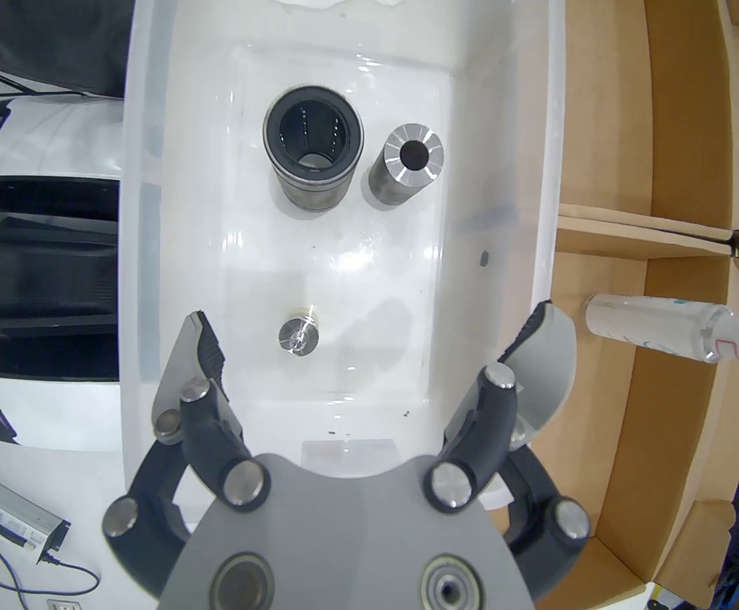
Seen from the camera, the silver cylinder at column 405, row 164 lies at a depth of 17.4 cm.
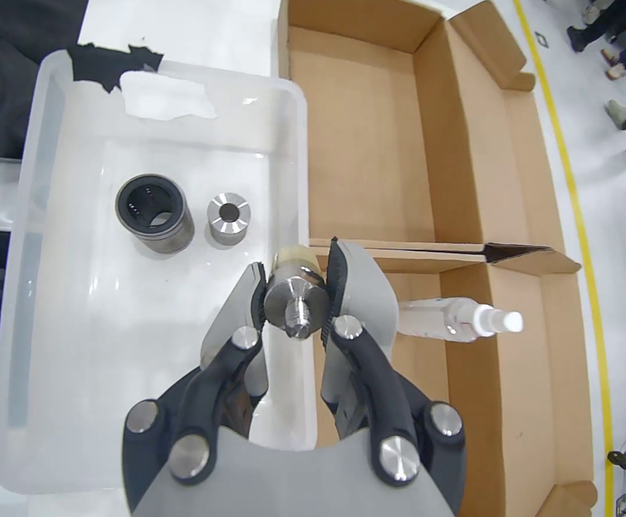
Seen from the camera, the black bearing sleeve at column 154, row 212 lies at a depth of 26.4 cm.
